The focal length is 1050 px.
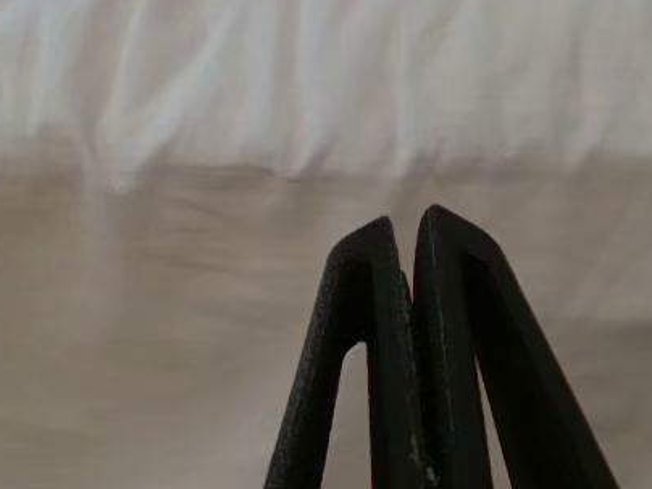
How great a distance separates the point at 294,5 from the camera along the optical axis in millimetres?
384

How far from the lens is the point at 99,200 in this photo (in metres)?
0.367

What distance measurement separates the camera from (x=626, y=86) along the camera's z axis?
363 millimetres

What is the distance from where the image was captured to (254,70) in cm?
37.1

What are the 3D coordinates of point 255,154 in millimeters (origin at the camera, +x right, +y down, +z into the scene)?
(-24, -31, 360)

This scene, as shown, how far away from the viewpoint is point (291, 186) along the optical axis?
361 millimetres

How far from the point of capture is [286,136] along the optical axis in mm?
361

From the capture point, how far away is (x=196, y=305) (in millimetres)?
387

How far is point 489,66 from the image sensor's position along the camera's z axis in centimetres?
36.7

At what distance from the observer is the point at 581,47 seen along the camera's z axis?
0.369m

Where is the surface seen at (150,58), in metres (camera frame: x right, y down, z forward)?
(-0.063, -0.066, 0.374)

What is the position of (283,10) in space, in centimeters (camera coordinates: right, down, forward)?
(-1.6, -8.4, 38.3)
